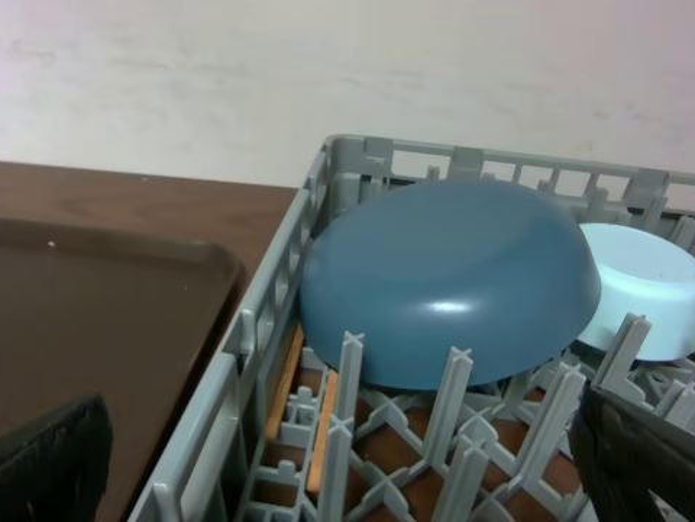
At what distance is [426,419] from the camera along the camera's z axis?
0.951ft

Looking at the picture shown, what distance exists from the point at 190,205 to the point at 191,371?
275mm

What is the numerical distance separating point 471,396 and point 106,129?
537 millimetres

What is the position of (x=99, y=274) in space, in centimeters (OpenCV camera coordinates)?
(-22.1, 1.2, 41.0)

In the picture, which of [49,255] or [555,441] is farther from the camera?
[49,255]

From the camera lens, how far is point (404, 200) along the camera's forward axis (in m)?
0.342

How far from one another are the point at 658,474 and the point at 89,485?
0.098m

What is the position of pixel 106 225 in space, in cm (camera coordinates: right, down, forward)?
(-25.5, -3.8, 48.8)

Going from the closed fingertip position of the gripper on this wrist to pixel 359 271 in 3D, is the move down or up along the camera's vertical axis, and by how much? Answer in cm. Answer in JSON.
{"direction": "up", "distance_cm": 2.8}

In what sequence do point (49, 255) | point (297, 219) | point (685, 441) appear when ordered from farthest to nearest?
1. point (49, 255)
2. point (297, 219)
3. point (685, 441)

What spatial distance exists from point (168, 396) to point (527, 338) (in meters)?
0.222

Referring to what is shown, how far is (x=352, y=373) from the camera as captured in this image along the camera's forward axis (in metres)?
0.232

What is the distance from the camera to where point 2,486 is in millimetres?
66

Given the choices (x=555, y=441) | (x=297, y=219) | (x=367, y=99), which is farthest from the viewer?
(x=367, y=99)

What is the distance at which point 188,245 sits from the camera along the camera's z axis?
0.451m

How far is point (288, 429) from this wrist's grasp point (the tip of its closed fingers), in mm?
188

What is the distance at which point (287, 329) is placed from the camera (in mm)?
298

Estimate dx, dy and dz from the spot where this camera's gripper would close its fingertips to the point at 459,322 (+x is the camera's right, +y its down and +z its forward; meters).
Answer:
(0.060, -0.003, 0.147)

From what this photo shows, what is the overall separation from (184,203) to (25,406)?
30.8 cm

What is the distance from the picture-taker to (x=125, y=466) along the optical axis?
0.257m

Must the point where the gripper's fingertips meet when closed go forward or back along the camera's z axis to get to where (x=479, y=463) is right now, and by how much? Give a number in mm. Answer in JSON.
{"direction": "forward", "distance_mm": 85}

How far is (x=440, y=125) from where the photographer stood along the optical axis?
571 mm

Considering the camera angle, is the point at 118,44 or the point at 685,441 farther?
the point at 118,44

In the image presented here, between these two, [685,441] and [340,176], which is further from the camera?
[340,176]

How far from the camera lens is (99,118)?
1.885 ft

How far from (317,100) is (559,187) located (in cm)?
29.0

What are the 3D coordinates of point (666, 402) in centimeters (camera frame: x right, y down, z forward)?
(15.3, 6.8, 22.8)
